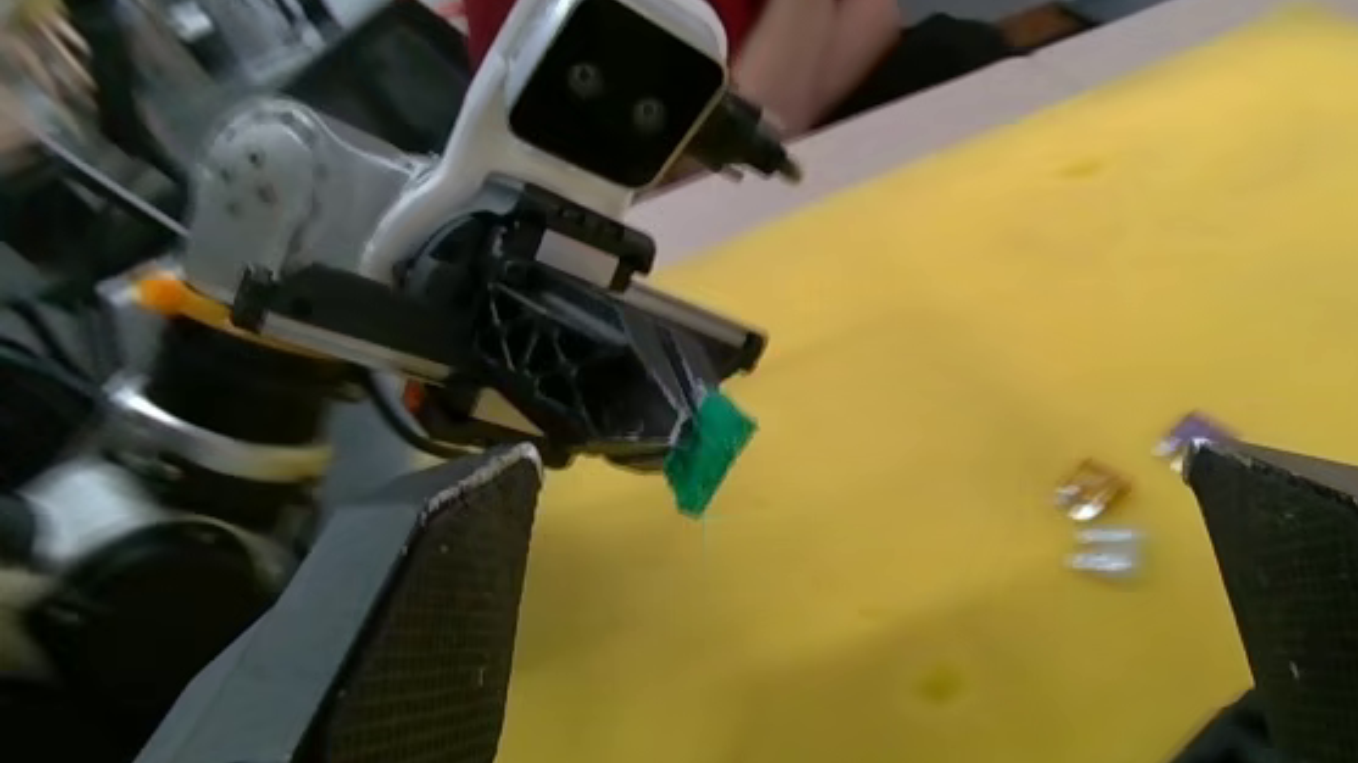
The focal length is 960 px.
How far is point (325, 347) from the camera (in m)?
0.183
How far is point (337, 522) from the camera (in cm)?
7.3
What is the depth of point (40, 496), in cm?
30.3
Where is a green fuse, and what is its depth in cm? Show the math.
Pixel: (718, 435)
Opposite edges: (675, 502), (735, 404)
Apparent size = √((735 - 675)² + (502 - 404)²) = 115 px
True size ≈ 1.7 cm
Distance = focal length · true size / apparent size = 960 · 1.7 / 115 = 14.2 cm
